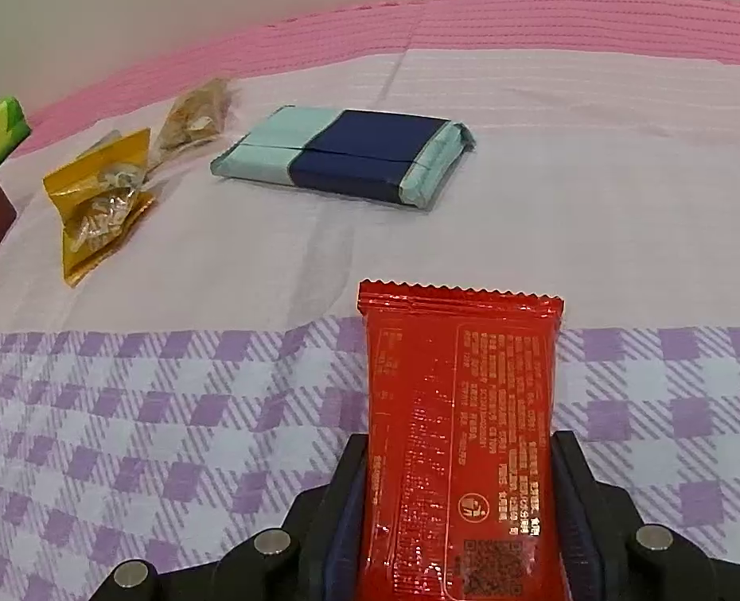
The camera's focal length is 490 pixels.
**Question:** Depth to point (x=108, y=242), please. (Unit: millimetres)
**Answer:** 236 millimeters

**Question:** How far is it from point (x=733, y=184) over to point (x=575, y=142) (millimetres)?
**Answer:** 77 millimeters

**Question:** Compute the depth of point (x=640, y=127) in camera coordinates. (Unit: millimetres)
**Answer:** 209 millimeters

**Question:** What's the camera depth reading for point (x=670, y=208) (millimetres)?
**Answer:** 167 millimeters

